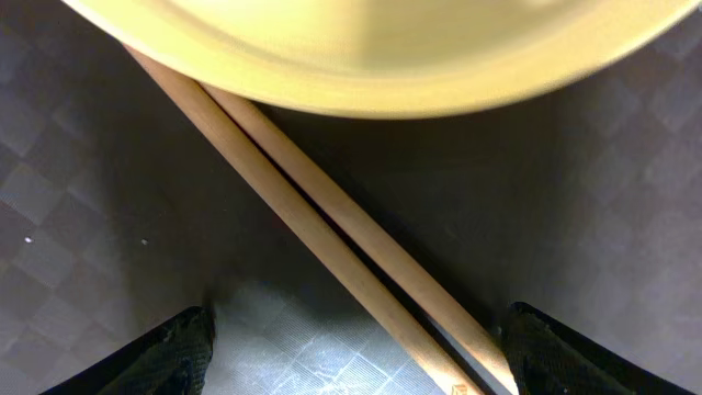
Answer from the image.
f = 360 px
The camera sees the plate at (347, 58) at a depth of 8.4 centimeters.
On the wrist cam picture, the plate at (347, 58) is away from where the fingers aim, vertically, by 6.5 centimeters up.
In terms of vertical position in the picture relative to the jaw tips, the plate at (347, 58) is further up.
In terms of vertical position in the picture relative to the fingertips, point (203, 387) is further down.
